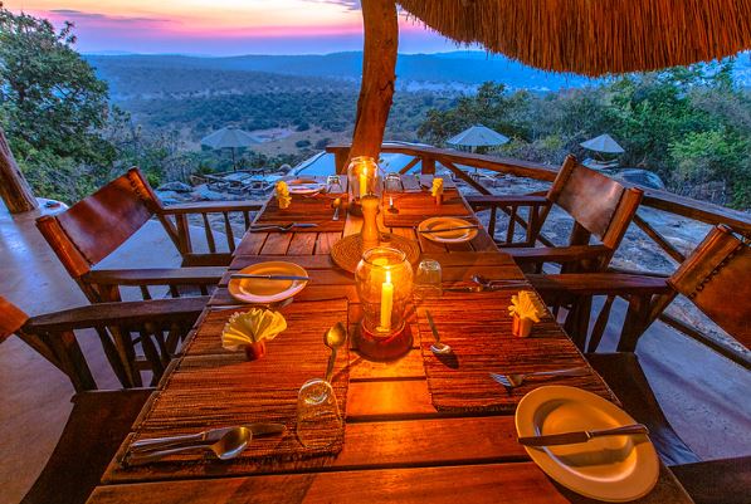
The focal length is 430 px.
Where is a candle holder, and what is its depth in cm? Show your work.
Location: (384, 303)
Edges: (383, 360), (384, 246)
Apparent span = sqrt((384 - 383)**2 + (360 - 246)**2) = 114 px
True span ~ 19.4 cm
Distance = focal length * true span / apparent span = 430 * 19.4 / 114 = 73.2 cm
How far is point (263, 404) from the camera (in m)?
0.619
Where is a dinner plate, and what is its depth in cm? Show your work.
Location: (594, 455)
Edges: (522, 399), (650, 489)
Apparent span = sqrt((650 - 522)**2 + (489 - 399)**2) = 156 px
True span ~ 19.8 cm
Distance = focal length * true span / apparent span = 430 * 19.8 / 156 = 54.6 cm
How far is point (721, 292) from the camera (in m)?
0.816
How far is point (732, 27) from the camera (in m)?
1.038
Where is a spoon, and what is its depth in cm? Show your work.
Location: (218, 448)
Edges: (130, 460), (252, 438)
Apparent span = sqrt((252 - 130)**2 + (460 - 438)**2) = 124 px
True span ~ 16.1 cm
Distance = focal length * true span / apparent span = 430 * 16.1 / 124 = 55.8 cm
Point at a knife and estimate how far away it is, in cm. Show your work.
Location: (201, 438)
Edges: (131, 448), (284, 426)
Apparent span = sqrt((284 - 131)**2 + (448 - 426)**2) = 155 px
True span ~ 20.1 cm
Distance = focal length * true span / apparent span = 430 * 20.1 / 155 = 55.8 cm
